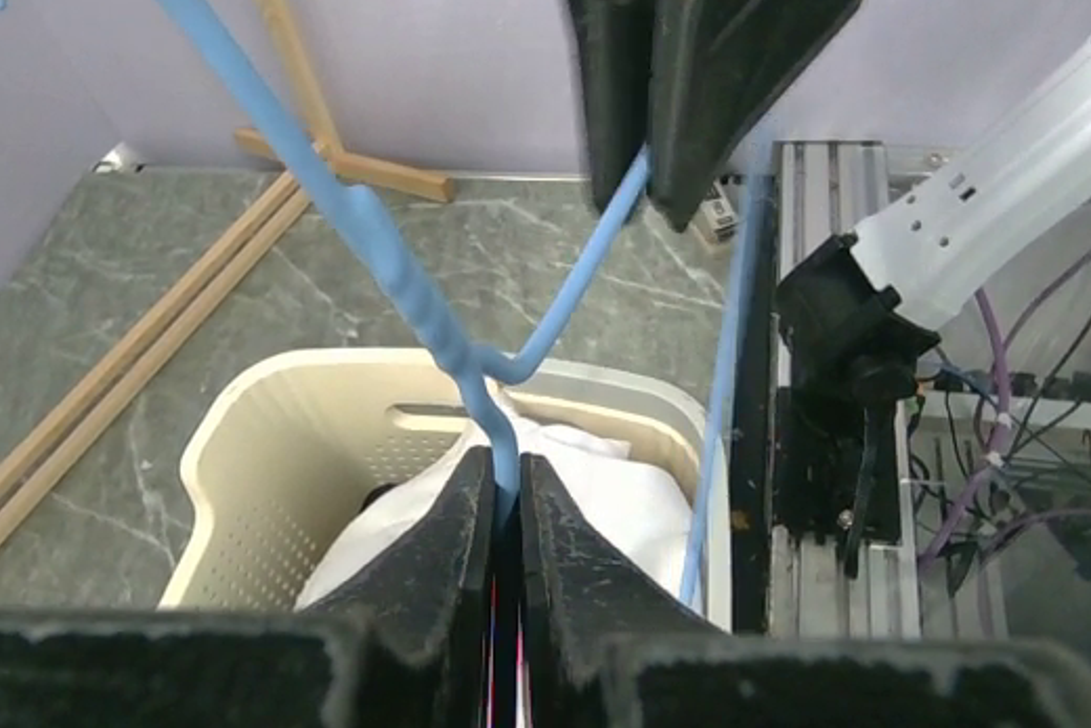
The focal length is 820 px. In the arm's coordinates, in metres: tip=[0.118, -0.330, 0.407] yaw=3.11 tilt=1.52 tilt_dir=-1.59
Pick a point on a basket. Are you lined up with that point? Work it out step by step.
Basket: at (313, 426)
Spot straight below the gripper: (525, 472)
Gap right in the picture ~ -0.160 m
Gap up in the picture ~ 0.183 m
Picture right, in the arm's axes = (cos(yaw), sin(yaw)) = (cos(3.11), sin(3.11)) = (-1.000, 0.032)
Picture up, in the arm's axes = (-sin(yaw), cos(yaw)) = (-0.032, -1.000)
Move = gap right * picture right + gap up * picture up = -0.160 * (-1.000, 0.032) + 0.183 * (-0.032, -1.000) = (0.154, -0.188) m
New position = tip + move = (0.118, -0.330) + (0.154, -0.188) = (0.272, -0.518) m
Length of the move = sqrt(0.154**2 + (-0.188)**2) = 0.243 m
Lined up (within 0.02 m)? 0.243 >= 0.02, so no
